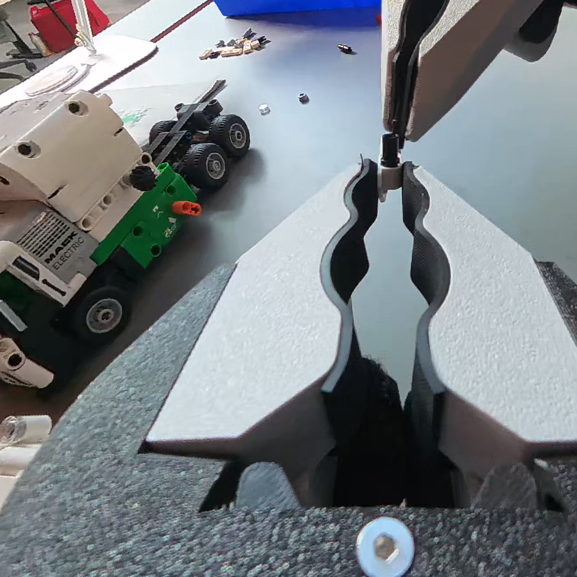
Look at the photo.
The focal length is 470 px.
front-most of the spot at pixel (262, 134), the spot at pixel (543, 40) = spot at pixel (543, 40)
the spot at pixel (476, 325) depth estimate (inches) = 3.1
shallower of the spot at pixel (411, 121) and the spot at pixel (195, 564) = spot at pixel (195, 564)
